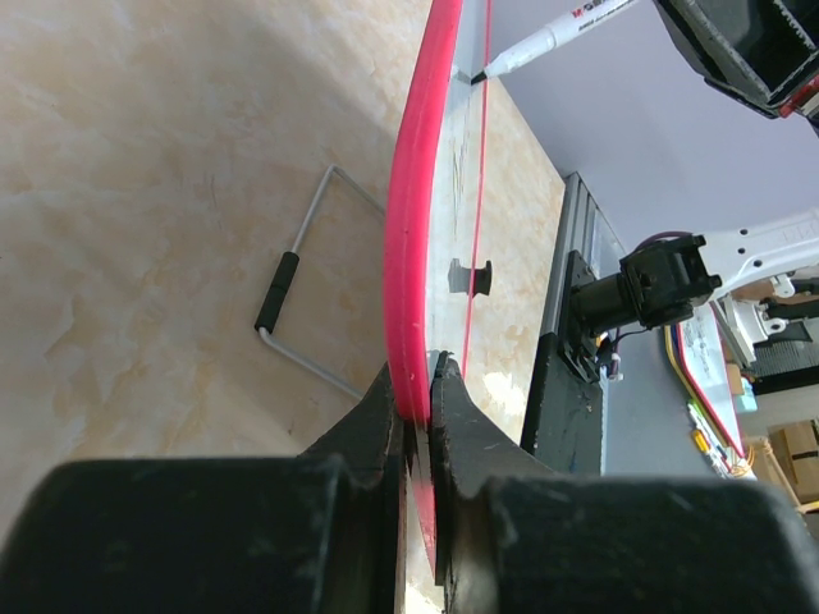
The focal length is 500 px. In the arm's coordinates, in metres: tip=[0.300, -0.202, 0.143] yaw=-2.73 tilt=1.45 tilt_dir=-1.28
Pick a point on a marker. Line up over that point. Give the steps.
Marker: at (581, 19)
Where the gripper would land: (218, 448)
Error right in the image ≈ 0.022 m
Error up in the image ≈ 0.133 m
Image right, in the arm's axes = (cos(yaw), sin(yaw)) = (cos(-2.73), sin(-2.73)) = (-0.916, -0.400)
Image up, in the arm's axes = (-sin(yaw), cos(yaw)) = (0.400, -0.916)
Move = error right · image right + error up · image up = 0.022 · (-0.916, -0.400) + 0.133 · (0.400, -0.916) = (0.033, -0.131) m
Target = tip + move = (0.300, -0.202) + (0.033, -0.131) = (0.333, -0.333) m
Length of the move = √(0.033² + (-0.131)²) = 0.135 m
Already lined up (within 0.02 m)? 0.135 ≥ 0.02, so no
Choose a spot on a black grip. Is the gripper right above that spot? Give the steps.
Black grip: at (283, 278)
Where the gripper would land: (218, 448)
Error right in the image ≈ 0.015 m
Error up in the image ≈ 0.098 m
Image right, in the arm's axes = (cos(yaw), sin(yaw)) = (cos(-2.73), sin(-2.73)) = (-0.916, -0.400)
Image up, in the arm's axes = (-sin(yaw), cos(yaw)) = (0.400, -0.916)
Move = error right · image right + error up · image up = 0.015 · (-0.916, -0.400) + 0.098 · (0.400, -0.916) = (0.025, -0.096) m
Target = tip + move = (0.300, -0.202) + (0.025, -0.096) = (0.325, -0.298) m
Length of the move = √(0.025² + (-0.096)²) = 0.099 m
Lined up (within 0.02 m)? 0.099 ≥ 0.02, so no
